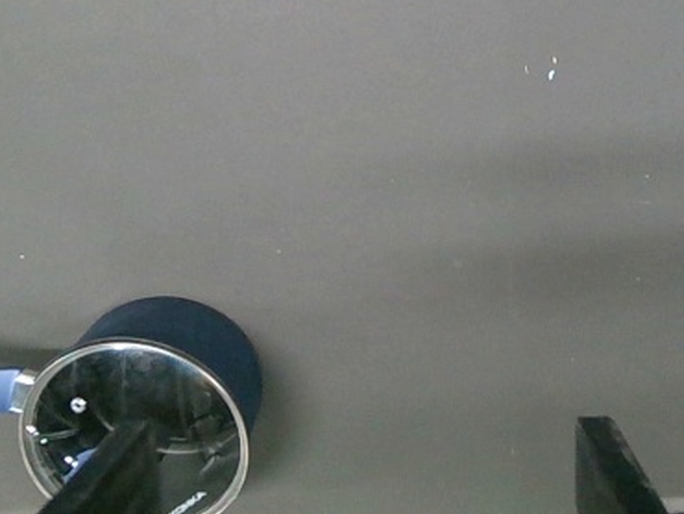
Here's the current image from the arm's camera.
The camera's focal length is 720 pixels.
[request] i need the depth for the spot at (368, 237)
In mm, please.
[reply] 579 millimeters
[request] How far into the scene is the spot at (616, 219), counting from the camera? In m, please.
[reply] 0.552 meters
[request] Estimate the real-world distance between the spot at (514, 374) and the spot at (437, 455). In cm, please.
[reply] 10.6 centimeters
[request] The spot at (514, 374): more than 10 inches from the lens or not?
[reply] yep
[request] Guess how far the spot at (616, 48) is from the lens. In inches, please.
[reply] 19.8 inches
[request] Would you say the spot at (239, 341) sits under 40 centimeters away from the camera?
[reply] nope
